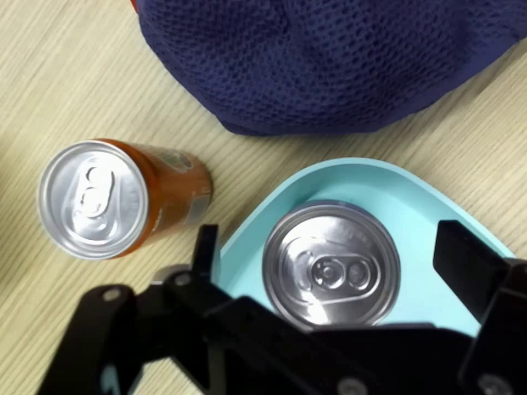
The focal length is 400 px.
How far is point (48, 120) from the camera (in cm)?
30.6
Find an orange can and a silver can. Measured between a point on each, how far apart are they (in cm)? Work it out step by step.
Orange can: pixel (123, 191), depth ≈ 17.8 cm
Silver can: pixel (93, 193), depth ≈ 18.0 cm
Offset across the image ≈ 1.4 cm
Depth offset = 18.0 - 17.8 = 0.2 cm
Straight-line distance = √(offset across the image² + depth offset²) = √(1.4² + 0.2²) = 1.4 cm
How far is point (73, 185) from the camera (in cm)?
18.1
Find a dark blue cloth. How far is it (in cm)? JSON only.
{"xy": [296, 66], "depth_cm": 21.6}
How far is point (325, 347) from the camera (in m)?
0.081
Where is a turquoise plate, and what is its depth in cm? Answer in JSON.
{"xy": [362, 181], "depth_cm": 26.6}
